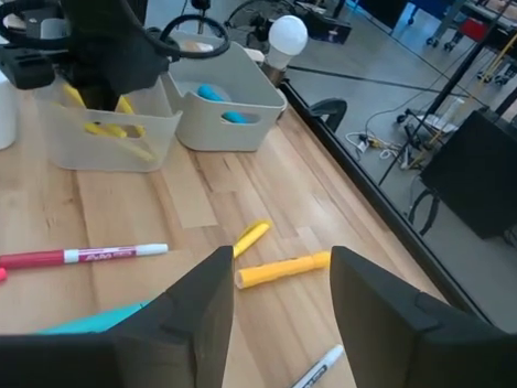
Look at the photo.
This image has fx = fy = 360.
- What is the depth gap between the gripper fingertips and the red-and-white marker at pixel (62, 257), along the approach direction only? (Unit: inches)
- About 6.6 inches.
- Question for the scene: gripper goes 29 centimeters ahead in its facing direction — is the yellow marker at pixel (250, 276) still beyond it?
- No
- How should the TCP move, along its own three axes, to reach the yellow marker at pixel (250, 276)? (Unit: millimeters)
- In the end effector's own frame, reaching the yellow marker at pixel (250, 276) takes a move of 12 millimeters left, 134 millimeters down and 202 millimeters forward.
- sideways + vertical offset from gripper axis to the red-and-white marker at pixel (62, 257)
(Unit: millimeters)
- In the tool frame, pointing the fingers straight at the red-and-white marker at pixel (62, 257) calls for a shift of 170 millimeters left and 94 millimeters down.
